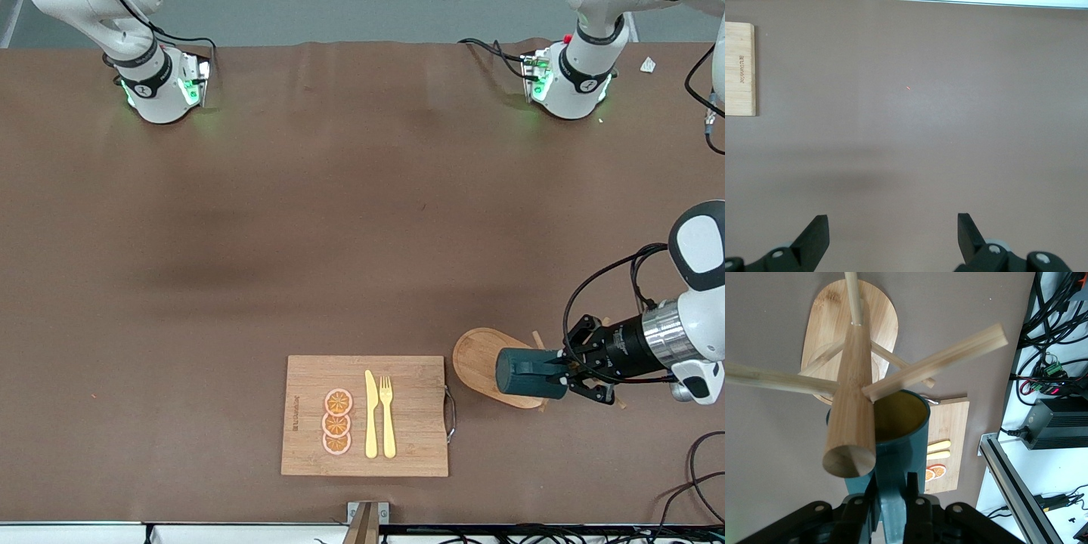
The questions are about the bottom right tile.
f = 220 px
the cup at pixel x=906, y=433 or the point at x=859, y=329 farther away: The point at x=859, y=329
estimated depth of the point at x=1005, y=459: 491 mm
the point at x=948, y=321 z-depth: 356 mm
depth at the point at x=1077, y=488: 818 mm
the point at x=1049, y=312 camera depth: 350 mm
deeper of the point at x=977, y=515 and the point at x=1019, y=297: The point at x=1019, y=297
